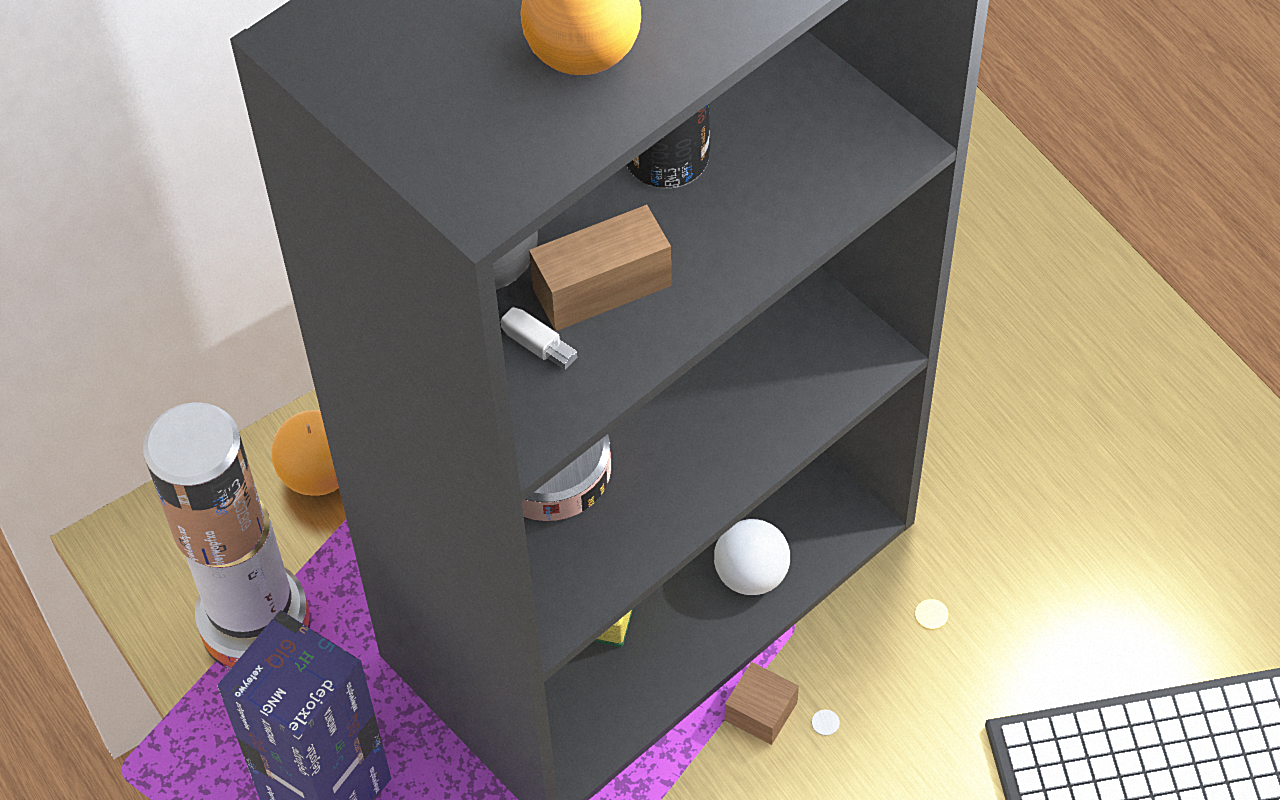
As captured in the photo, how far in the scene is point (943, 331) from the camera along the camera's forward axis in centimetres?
209.7

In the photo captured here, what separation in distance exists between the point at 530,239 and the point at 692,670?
0.53m

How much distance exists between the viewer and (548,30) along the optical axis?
1277mm

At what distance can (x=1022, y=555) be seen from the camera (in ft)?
6.51

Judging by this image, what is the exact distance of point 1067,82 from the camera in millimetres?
3292

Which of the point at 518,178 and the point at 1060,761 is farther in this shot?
the point at 1060,761

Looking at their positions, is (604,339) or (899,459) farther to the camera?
(899,459)

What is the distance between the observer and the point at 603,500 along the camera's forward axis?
1731 millimetres

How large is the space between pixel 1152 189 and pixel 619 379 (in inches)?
72.43

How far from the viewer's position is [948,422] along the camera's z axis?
2050 millimetres

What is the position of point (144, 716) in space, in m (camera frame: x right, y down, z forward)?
(-0.544, 0.347, 2.783)

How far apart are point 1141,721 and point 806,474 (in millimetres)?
326

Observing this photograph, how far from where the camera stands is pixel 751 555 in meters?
1.91

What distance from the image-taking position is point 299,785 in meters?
1.79

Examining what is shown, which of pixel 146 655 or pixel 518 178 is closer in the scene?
pixel 518 178

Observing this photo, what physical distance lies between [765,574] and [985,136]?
504 mm

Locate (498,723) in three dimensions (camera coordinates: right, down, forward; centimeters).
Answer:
(-10.0, 22.8, 178.8)
